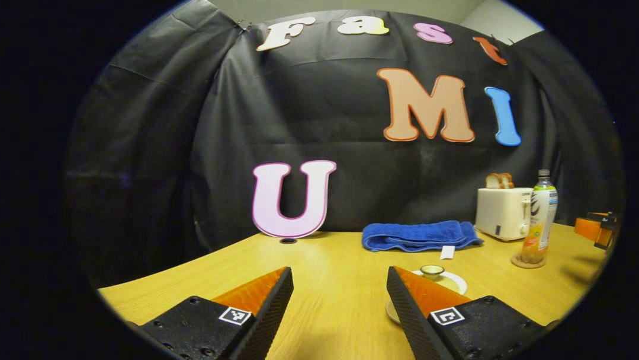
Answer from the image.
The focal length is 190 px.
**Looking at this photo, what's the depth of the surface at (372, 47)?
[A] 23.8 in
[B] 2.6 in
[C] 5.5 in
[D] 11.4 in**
A

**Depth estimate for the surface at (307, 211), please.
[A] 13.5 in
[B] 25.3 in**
B

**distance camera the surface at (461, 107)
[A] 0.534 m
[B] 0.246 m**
A

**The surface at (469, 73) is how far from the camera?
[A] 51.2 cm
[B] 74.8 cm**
A

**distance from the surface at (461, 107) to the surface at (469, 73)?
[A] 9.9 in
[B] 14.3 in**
A

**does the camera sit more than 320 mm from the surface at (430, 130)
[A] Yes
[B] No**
A

